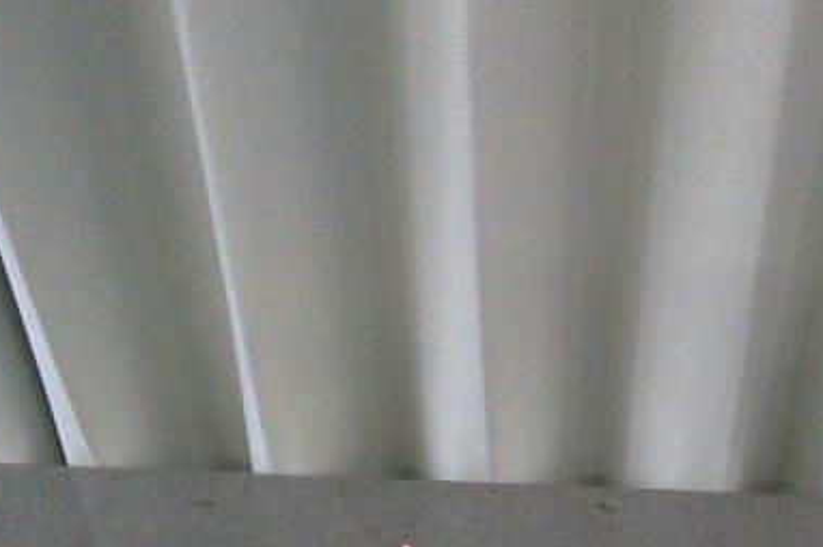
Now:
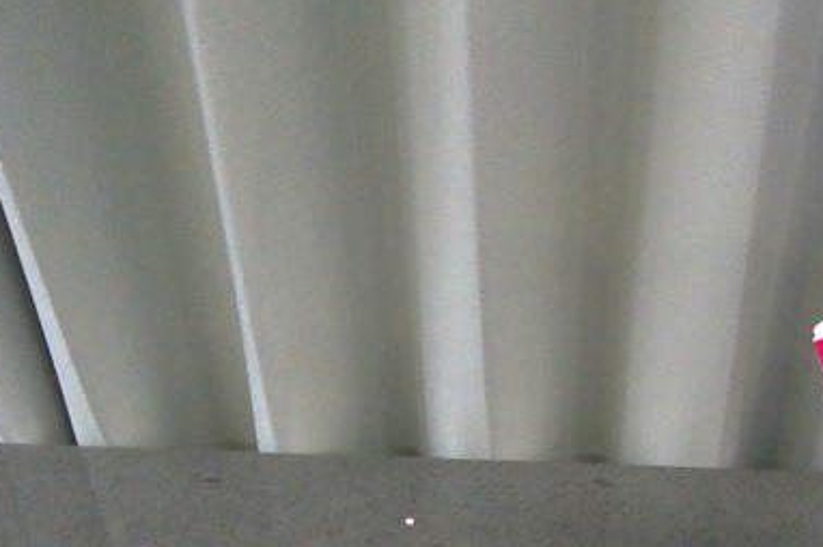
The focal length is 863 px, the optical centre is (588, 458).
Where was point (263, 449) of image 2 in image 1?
[258, 470]
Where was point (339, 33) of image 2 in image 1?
[336, 47]
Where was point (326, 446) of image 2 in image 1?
[322, 468]
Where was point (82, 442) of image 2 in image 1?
[72, 462]
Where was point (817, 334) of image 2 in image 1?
moved
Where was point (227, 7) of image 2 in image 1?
[221, 21]
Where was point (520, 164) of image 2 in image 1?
[522, 183]
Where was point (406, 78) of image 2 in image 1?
[405, 94]
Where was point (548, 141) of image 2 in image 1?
[551, 159]
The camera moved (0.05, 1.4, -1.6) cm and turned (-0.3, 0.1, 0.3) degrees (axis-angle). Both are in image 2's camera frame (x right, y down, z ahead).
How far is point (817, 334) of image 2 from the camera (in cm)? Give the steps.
Same point in image 1: it moved, so can't triangulate
Depth by eye: about 30.9 cm
